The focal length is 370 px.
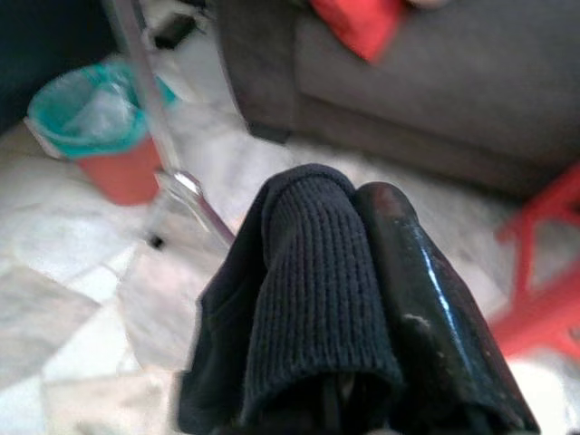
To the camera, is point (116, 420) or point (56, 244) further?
point (56, 244)

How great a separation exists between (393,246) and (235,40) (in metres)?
0.917

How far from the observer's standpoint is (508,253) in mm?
896

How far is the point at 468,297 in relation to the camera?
65 millimetres

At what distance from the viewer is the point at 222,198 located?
38.80 inches

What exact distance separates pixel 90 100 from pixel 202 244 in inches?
17.48

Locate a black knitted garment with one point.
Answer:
(308, 318)

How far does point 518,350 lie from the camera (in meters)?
0.716

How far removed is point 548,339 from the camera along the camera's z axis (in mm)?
656

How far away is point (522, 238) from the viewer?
2.662ft

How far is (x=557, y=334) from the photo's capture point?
63.9cm

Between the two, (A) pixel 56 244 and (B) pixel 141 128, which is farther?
(A) pixel 56 244

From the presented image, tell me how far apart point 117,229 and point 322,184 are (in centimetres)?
95.0

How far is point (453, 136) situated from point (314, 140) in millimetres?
430

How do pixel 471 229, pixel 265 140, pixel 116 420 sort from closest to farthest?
1. pixel 116 420
2. pixel 471 229
3. pixel 265 140

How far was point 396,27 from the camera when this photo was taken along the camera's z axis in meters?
0.697

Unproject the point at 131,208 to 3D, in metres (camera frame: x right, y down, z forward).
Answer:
(-0.415, -0.015, 0.956)

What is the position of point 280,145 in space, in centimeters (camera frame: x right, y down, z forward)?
(-3.2, -21.0, 111.6)
